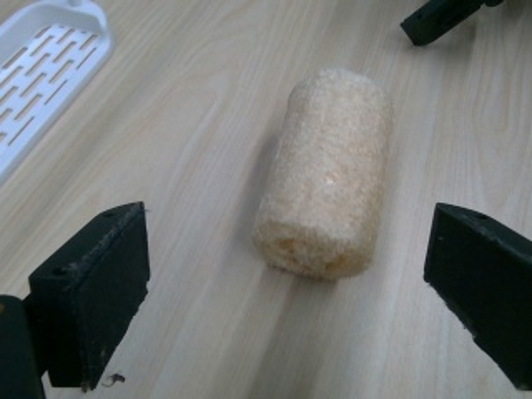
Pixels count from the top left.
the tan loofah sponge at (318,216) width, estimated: 4.4 centimeters
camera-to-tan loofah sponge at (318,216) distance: 12.4 centimeters
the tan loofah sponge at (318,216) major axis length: 8.7 centimeters
